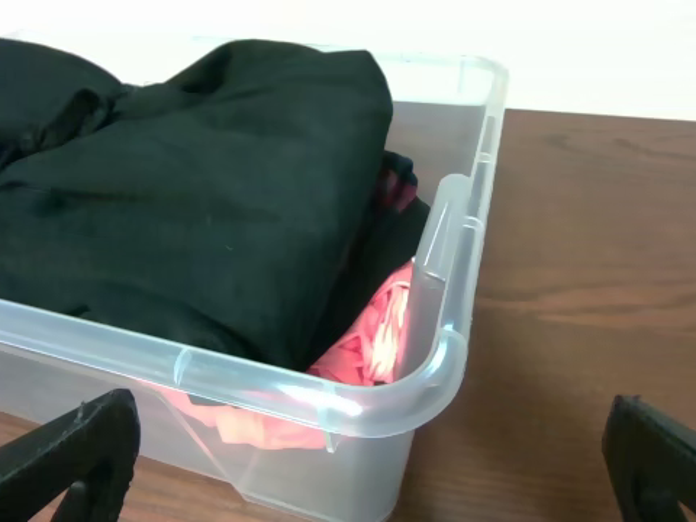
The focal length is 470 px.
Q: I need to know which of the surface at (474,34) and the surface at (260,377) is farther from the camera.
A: the surface at (474,34)
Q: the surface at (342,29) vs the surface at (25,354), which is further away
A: the surface at (342,29)
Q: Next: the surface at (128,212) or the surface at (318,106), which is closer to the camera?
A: the surface at (128,212)
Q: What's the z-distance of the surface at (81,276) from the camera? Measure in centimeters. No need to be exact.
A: 17 cm
